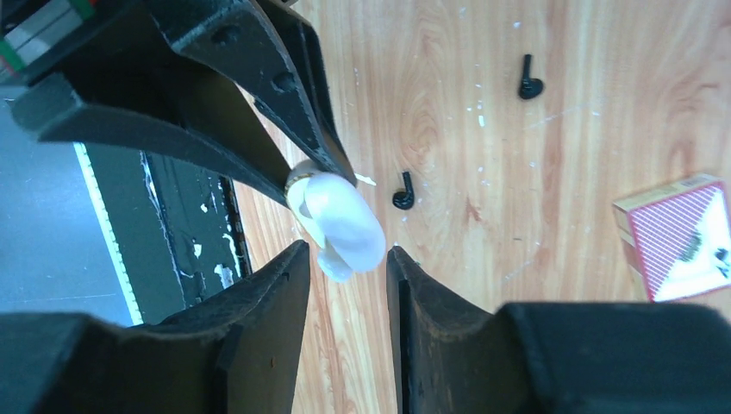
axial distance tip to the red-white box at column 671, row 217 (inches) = 3
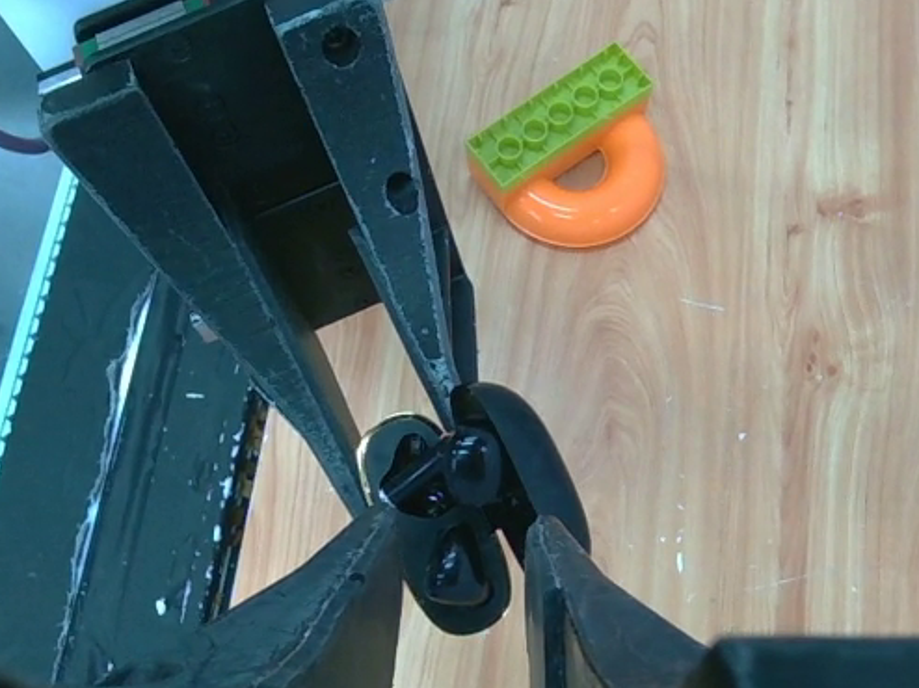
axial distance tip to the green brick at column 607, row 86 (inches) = 12
